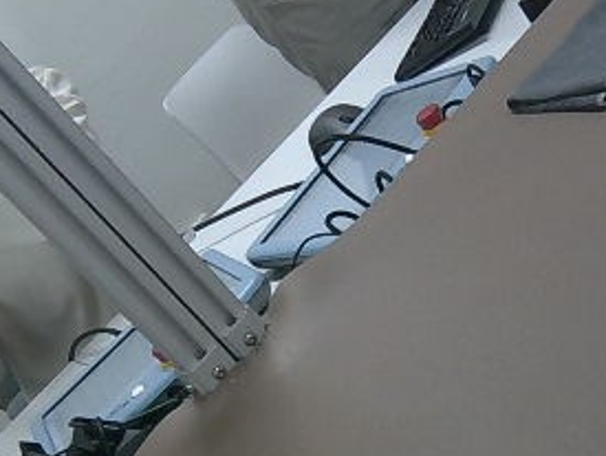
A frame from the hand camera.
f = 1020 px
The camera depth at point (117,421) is 98 centimetres.
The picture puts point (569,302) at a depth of 52 centimetres.
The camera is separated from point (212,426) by 68 centimetres.
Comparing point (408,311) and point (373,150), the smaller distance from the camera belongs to point (408,311).
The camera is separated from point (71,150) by 68 centimetres.
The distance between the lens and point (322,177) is 122 centimetres.
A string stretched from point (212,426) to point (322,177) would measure 57 centimetres.
